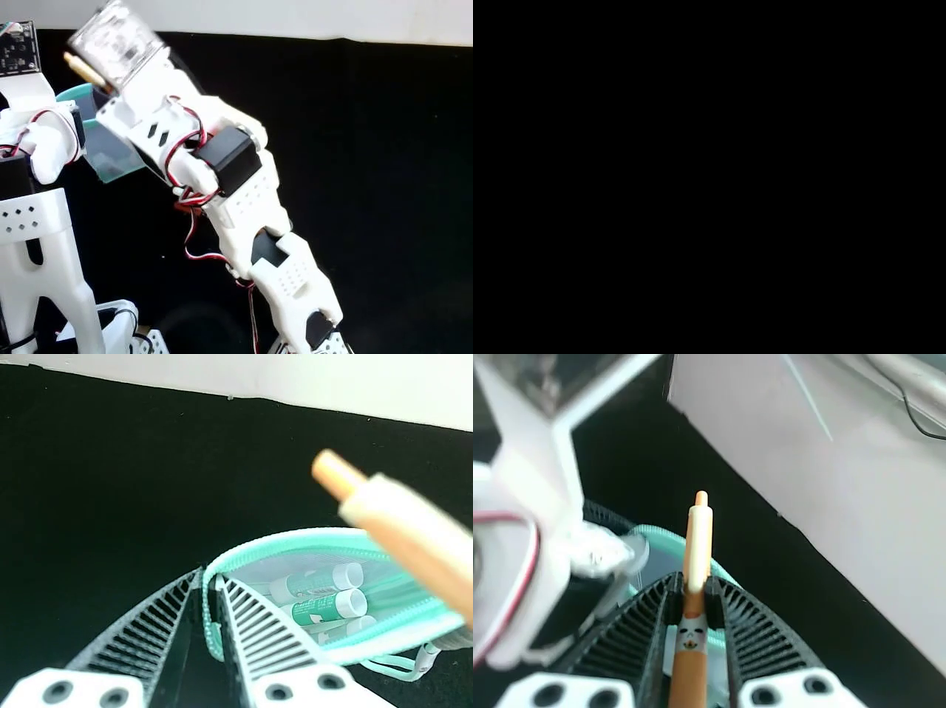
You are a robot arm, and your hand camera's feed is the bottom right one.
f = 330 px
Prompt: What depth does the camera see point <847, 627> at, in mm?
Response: 439 mm.

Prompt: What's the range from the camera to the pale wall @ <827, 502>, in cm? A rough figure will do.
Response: 46 cm.

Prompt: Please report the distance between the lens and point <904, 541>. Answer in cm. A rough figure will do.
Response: 39 cm.

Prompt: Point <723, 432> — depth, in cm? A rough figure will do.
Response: 57 cm.

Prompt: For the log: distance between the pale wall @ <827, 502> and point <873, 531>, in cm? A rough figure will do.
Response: 7 cm.

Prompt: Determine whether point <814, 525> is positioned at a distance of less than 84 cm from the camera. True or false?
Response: True.

